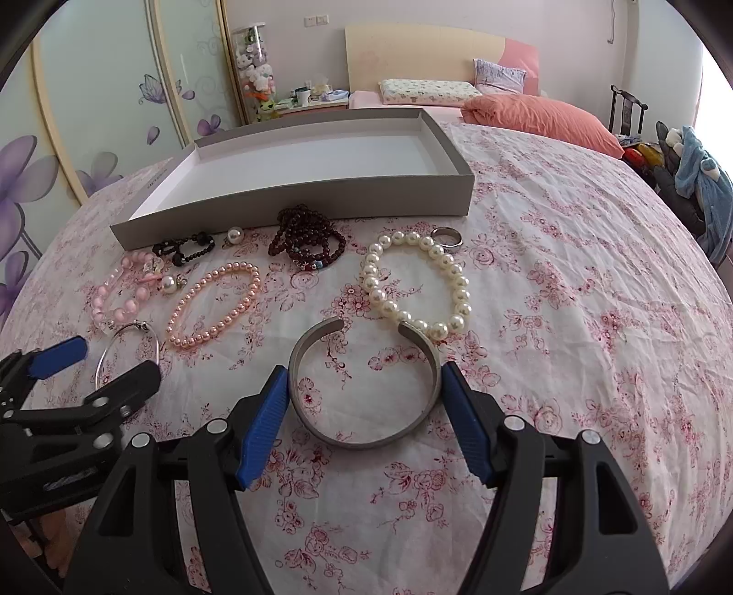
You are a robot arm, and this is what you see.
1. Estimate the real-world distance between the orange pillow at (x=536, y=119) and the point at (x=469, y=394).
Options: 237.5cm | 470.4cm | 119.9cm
119.9cm
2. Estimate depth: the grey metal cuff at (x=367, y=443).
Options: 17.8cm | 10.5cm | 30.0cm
10.5cm
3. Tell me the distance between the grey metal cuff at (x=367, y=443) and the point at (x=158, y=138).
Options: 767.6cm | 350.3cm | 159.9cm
159.9cm
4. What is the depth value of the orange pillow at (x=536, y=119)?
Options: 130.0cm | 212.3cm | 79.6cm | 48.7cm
79.6cm
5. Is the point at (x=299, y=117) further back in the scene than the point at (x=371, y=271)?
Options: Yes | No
Yes
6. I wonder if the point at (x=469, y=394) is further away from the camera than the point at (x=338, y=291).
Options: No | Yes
No
